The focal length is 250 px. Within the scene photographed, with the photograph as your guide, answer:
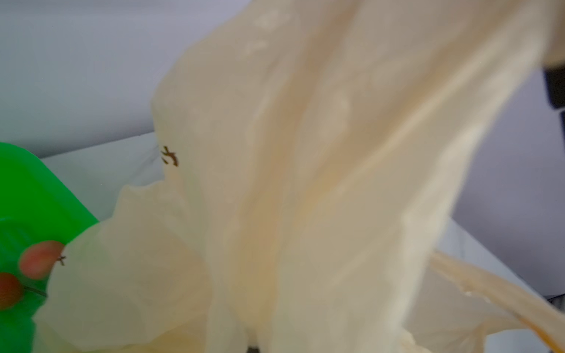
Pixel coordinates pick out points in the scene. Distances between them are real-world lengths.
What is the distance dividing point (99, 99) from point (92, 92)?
0.016 m

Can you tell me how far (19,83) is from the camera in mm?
337

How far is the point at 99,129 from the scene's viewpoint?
0.445 metres

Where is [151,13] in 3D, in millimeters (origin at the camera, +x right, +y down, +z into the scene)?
(-205, -237, 390)

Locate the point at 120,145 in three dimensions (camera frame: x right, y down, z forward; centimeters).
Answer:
(-29.7, -5.3, 45.1)

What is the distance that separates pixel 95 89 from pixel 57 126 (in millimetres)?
82

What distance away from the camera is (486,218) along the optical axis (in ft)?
1.909

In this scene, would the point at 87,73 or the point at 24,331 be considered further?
the point at 87,73

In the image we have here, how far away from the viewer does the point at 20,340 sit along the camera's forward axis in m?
0.247

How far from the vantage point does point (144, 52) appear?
16.43 inches

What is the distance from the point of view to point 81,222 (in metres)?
0.253

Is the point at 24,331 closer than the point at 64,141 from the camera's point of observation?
Yes

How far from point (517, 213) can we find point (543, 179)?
0.266 ft

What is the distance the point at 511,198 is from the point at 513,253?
12.2 centimetres

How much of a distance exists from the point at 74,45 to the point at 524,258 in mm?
914

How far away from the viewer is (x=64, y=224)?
0.889 ft

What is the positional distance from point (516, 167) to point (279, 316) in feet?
2.080

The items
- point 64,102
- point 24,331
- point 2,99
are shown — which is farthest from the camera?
point 64,102

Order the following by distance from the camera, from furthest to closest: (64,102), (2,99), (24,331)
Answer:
(64,102), (2,99), (24,331)

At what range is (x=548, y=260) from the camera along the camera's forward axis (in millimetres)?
524

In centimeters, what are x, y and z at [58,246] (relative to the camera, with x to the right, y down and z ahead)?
(-26.4, 7.7, 28.4)

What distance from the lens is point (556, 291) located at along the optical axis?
530mm
